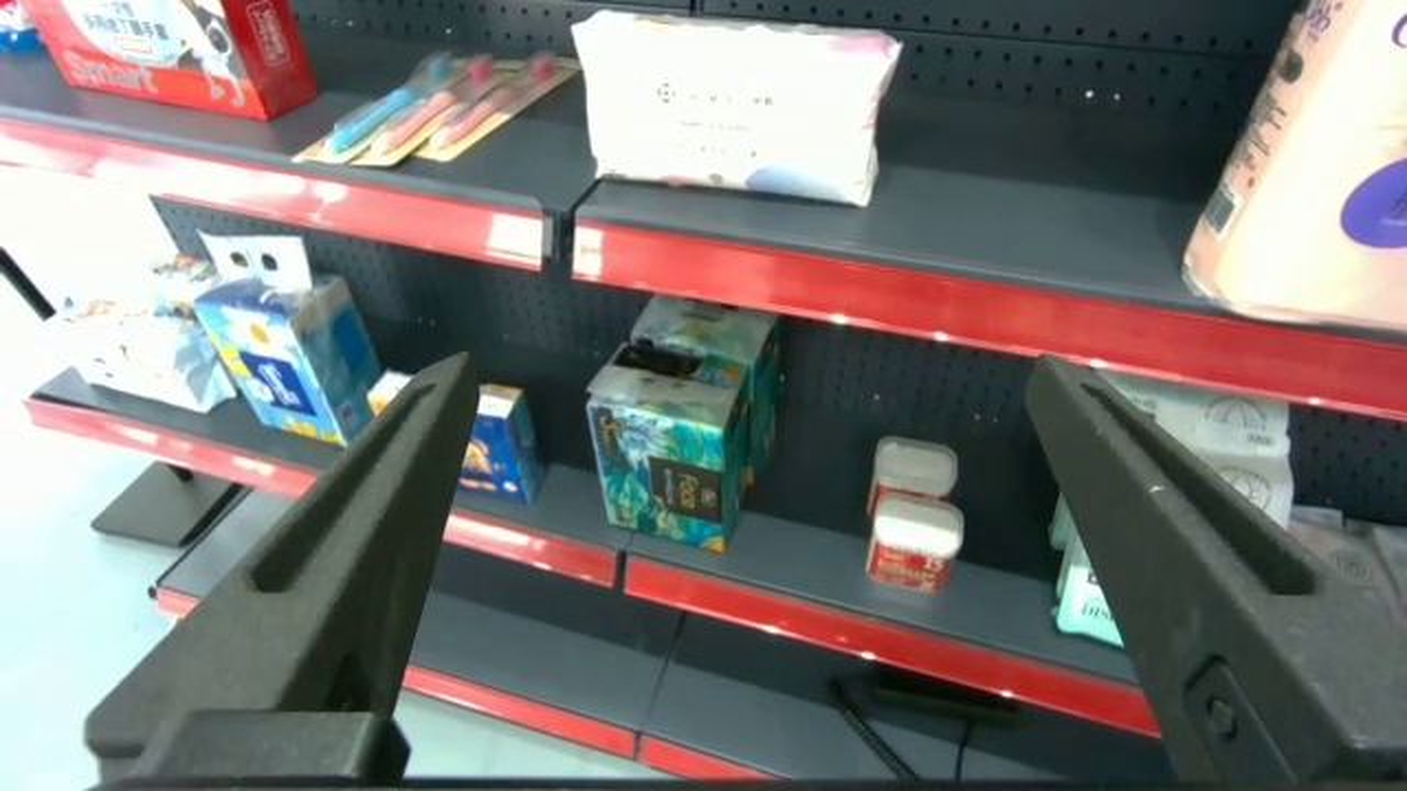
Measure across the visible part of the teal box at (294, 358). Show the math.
True span: about 15.8 cm
Opposite edges: (240, 386), (362, 325)
Span in the image = sqrt((362 - 240)^2 + (386 - 325)^2) = 136 px
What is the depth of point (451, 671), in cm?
98.2
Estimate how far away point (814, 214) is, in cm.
47.7
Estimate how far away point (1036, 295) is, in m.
0.42
